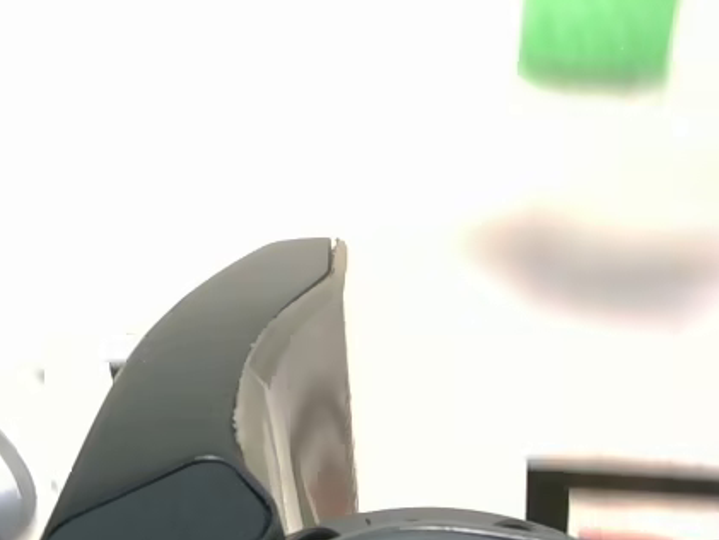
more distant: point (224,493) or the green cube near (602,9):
The green cube near (602,9)
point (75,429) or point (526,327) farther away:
Point (75,429)
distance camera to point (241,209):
0.272 m
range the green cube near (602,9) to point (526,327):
0.115 m
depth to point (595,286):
0.253 m
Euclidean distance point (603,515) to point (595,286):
0.104 m
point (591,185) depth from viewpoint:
0.242 m
